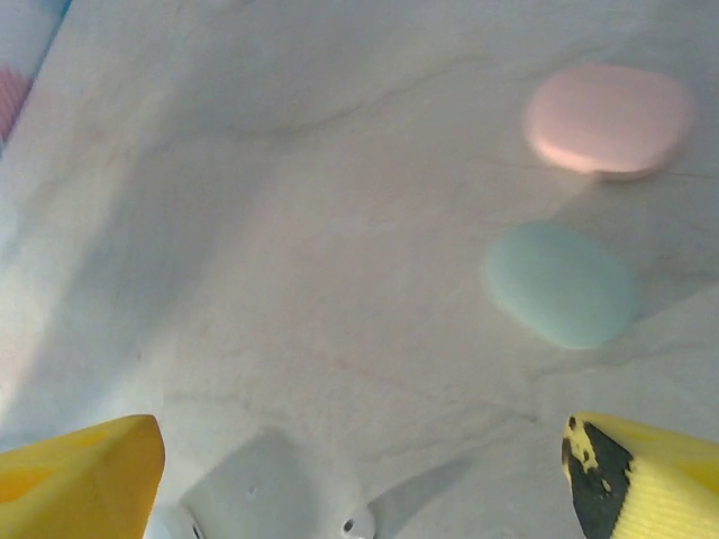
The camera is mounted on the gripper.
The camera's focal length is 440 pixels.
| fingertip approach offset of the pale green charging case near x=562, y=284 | 8 centimeters |
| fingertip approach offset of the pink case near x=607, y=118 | 12 centimeters |
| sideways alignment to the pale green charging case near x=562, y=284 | Right by 8 centimeters |
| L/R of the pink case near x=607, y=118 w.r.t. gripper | Right |
